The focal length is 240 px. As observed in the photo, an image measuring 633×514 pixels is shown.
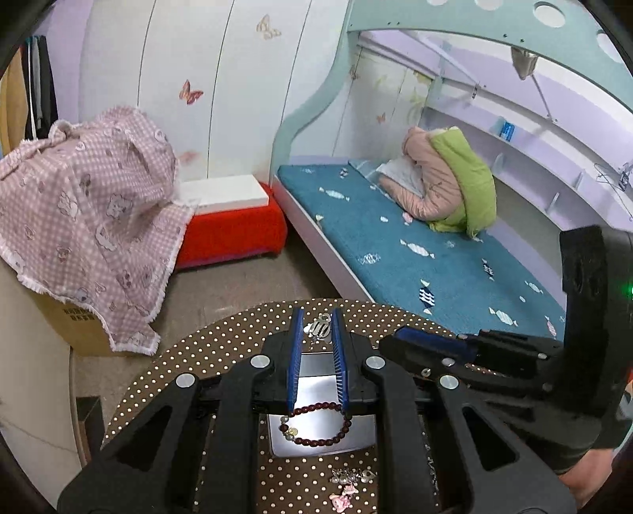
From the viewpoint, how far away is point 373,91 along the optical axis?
129.0 centimetres

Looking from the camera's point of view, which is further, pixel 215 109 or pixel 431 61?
pixel 431 61

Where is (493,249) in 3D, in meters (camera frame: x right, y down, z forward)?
(1.092, -0.034, 1.214)

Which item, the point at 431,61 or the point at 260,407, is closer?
the point at 260,407

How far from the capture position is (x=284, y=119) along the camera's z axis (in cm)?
120.9

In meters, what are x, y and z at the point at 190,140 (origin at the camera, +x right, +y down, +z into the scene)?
(-0.655, -0.596, 1.039)

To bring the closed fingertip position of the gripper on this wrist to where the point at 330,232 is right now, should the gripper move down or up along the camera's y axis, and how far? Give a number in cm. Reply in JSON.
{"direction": "up", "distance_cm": 12.6}

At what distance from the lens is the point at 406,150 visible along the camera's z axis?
1274 mm

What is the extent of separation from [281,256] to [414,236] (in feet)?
2.48

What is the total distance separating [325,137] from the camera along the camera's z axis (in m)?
1.40

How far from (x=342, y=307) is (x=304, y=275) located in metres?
1.02

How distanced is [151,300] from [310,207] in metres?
0.79

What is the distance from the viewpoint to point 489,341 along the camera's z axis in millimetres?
125

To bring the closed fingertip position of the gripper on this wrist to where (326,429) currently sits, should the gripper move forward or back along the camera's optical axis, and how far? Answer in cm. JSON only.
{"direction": "forward", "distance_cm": 7.3}

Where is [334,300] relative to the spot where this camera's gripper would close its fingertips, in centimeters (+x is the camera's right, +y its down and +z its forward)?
(2.6, 3.1, 21.6)

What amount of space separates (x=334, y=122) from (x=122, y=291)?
141.2 centimetres

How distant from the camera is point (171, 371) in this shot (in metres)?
0.21

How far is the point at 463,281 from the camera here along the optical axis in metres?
0.91

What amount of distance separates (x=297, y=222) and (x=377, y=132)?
37.03 inches

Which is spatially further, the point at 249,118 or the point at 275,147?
the point at 275,147

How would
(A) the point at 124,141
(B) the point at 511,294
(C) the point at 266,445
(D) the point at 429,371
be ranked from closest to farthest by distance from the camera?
(D) the point at 429,371 < (C) the point at 266,445 < (A) the point at 124,141 < (B) the point at 511,294

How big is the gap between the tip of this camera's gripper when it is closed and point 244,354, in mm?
170

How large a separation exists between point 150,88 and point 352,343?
1.32 meters

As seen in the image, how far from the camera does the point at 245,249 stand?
1.24m

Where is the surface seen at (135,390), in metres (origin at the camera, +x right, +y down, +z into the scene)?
(-0.199, 0.149, 0.178)

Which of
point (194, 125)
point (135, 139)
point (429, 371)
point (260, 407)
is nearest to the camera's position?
point (260, 407)

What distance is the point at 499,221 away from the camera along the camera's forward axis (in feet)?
4.23
